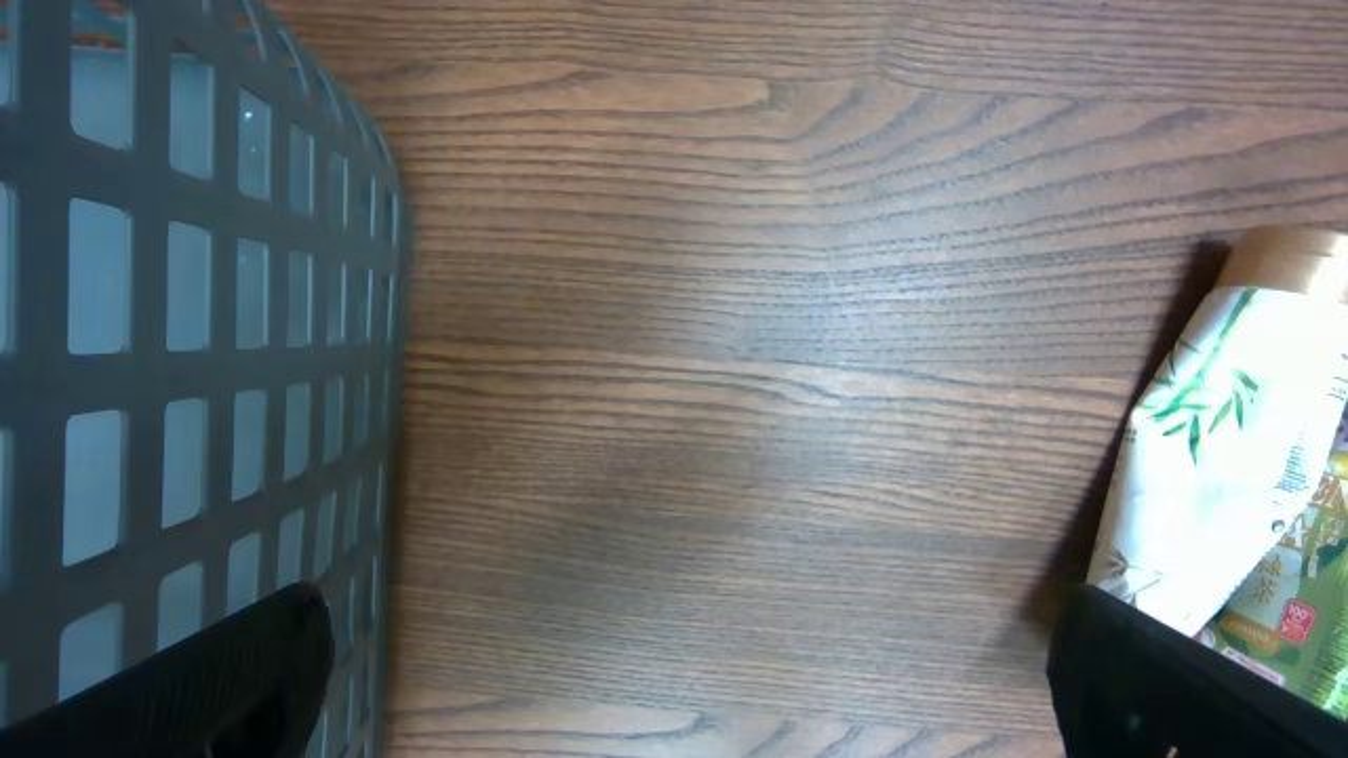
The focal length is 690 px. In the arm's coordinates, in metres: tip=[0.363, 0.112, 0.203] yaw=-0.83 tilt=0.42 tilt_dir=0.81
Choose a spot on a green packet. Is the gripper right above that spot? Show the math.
Green packet: at (1279, 624)
Spot straight below the gripper: (689, 441)
Error right in the image ≈ 0.232 m
Error up in the image ≈ -0.065 m
Image right, in the arm's axes = (cos(yaw), sin(yaw)) = (cos(-0.83), sin(-0.83)) = (0.675, -0.738)
Image up, in the arm's axes = (-sin(yaw), cos(yaw)) = (0.738, 0.675)
Move = error right * image right + error up * image up = 0.232 * (0.675, -0.738) + (-0.065) * (0.738, 0.675) = (0.109, -0.215) m
Goal = tip + move = (0.363, 0.112) + (0.109, -0.215) = (0.472, -0.103) m
Distance to move = sqrt(0.109^2 + (-0.215)^2) = 0.241 m
Lined up (within 0.02 m)? 0.241 >= 0.02, so no
